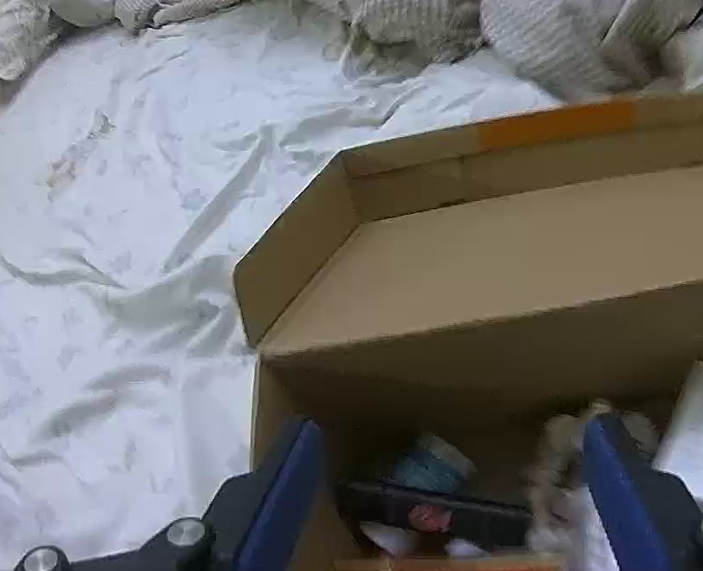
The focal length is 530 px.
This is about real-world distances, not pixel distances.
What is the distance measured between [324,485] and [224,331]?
15.9cm

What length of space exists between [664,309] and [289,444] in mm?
124

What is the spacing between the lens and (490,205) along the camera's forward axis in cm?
30.0

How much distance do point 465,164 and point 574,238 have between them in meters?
0.124

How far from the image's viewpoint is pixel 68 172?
0.584 metres

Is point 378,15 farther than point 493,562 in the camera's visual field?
Yes

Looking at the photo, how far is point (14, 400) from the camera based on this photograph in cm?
38.2

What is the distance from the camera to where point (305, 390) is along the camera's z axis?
0.195 m

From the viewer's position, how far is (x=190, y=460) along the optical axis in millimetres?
275

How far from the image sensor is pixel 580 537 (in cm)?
16.2

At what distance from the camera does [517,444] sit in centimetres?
23.1

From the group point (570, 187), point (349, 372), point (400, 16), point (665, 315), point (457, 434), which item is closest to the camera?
point (665, 315)

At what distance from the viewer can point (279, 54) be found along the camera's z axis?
556 mm

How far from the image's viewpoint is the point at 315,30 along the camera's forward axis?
1.863 feet

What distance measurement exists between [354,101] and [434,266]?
0.259 meters

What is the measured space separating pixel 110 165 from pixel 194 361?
1.053ft

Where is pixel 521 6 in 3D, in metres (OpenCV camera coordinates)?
(0.115, -0.204, 0.336)

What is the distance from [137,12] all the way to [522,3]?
787 millimetres

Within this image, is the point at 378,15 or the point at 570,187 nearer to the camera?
the point at 570,187

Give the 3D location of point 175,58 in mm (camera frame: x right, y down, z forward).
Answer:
(-262, -316, 687)

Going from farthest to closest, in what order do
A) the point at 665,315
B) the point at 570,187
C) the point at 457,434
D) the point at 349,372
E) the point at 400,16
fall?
the point at 400,16 > the point at 570,187 > the point at 457,434 > the point at 349,372 > the point at 665,315

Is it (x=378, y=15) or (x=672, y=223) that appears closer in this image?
(x=672, y=223)

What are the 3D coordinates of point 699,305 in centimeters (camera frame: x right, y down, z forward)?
(11.3, 0.7, 14.8)
